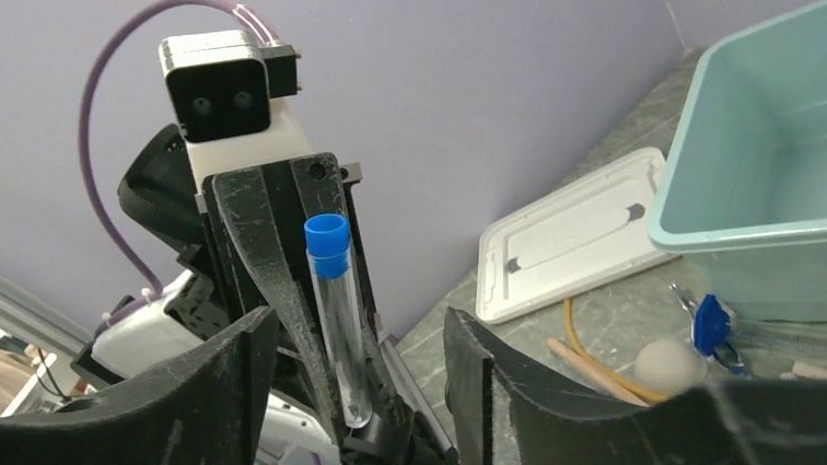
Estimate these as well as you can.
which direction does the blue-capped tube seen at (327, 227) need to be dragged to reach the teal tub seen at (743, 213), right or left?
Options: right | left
right
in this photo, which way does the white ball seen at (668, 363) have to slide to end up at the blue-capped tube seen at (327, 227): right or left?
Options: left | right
left
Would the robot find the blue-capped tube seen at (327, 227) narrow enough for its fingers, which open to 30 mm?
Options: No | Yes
Yes
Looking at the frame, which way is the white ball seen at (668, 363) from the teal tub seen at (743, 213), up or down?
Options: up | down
down
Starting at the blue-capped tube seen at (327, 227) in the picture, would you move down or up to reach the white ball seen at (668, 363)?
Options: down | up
down
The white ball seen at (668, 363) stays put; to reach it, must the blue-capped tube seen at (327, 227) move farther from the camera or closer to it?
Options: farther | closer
farther
